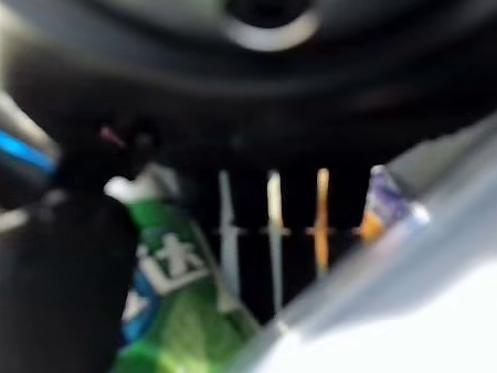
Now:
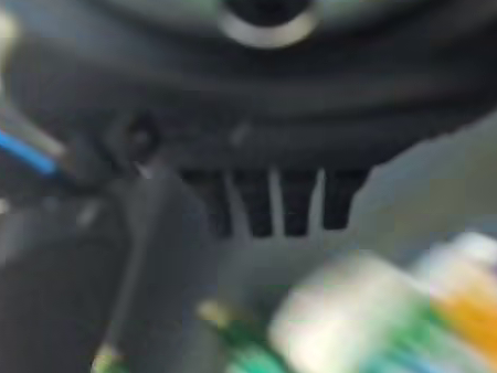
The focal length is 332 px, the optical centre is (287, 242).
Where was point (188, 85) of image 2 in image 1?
on the gripper
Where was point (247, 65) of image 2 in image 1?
on the gripper
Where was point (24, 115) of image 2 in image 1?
on the gripper
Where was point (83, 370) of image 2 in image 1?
on the gripper
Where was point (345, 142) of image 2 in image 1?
on the gripper
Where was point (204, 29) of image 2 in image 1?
on the gripper
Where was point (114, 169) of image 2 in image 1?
on the gripper
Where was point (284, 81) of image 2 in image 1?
on the gripper
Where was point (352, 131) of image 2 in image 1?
on the gripper
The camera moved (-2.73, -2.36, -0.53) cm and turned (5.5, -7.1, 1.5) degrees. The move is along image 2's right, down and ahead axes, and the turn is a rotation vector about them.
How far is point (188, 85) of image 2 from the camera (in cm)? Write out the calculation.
In image 1: it moves with the camera, so can't triangulate
Depth by eye ≈ 5.0 cm
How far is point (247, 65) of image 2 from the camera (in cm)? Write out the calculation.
In image 1: it moves with the camera, so can't triangulate
Depth by eye ≈ 4.9 cm
